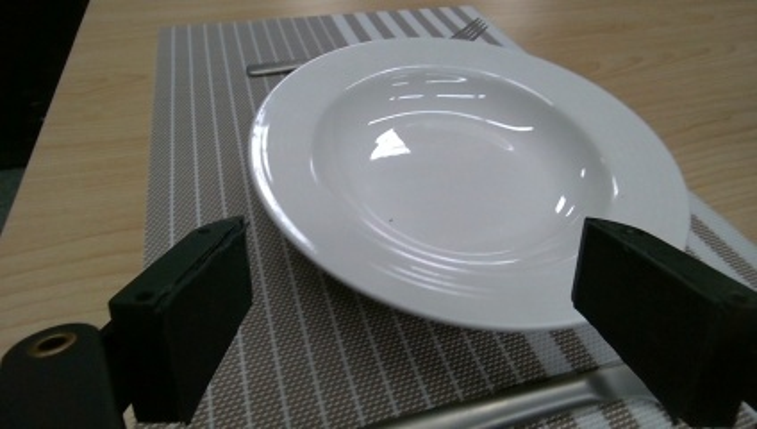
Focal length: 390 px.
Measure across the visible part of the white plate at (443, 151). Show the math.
Real size ~ 19.7 cm
Edges: (252, 129), (683, 237)
Size in the image = sqrt((683 - 252)**2 + (237 - 129)**2) = 444 px
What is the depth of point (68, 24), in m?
0.960
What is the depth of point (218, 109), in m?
0.260
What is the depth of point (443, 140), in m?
0.236
